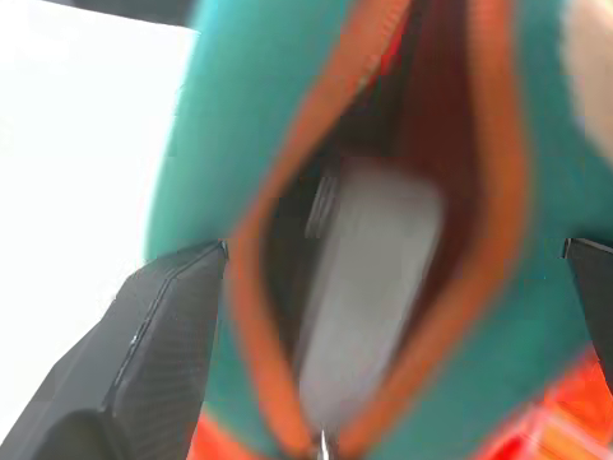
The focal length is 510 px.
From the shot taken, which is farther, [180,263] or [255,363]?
[255,363]

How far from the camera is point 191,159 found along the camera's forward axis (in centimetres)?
9.4

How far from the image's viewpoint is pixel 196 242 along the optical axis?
0.10 m

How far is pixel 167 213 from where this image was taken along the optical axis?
0.10 meters

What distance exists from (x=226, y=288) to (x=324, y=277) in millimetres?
21

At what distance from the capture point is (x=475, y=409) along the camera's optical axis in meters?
0.11

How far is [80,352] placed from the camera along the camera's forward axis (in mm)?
64

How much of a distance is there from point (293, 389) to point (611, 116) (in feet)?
0.28

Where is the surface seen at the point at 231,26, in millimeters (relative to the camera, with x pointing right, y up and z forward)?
(-12, 34, 83)

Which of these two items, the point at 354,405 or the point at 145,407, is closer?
the point at 145,407

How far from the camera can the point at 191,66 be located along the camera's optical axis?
0.287 ft

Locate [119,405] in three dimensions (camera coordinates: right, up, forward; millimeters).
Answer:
(-21, -20, 59)

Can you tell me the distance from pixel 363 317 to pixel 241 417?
39 mm

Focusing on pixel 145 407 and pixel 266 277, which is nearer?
pixel 145 407

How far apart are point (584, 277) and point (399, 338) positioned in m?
0.04

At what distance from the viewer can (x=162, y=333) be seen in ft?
0.23

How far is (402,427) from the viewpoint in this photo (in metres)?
0.12

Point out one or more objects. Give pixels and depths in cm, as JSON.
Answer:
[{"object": "white box", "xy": [366, 282], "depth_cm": 10.7}]
